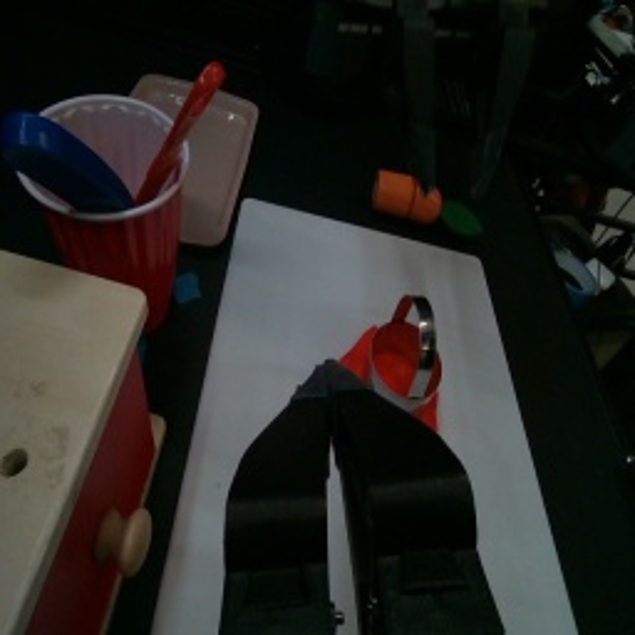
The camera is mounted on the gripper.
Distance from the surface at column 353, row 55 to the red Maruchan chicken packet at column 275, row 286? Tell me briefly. I can't answer that: there isn't a red Maruchan chicken packet in the photo.
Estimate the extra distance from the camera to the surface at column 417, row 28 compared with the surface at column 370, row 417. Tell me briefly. About 5 inches.
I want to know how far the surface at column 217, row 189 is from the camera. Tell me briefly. The surface at column 217, row 189 sits about 16 inches away.
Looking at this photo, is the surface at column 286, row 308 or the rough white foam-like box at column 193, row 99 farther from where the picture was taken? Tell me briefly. This photo doesn't show any rough white foam-like box.
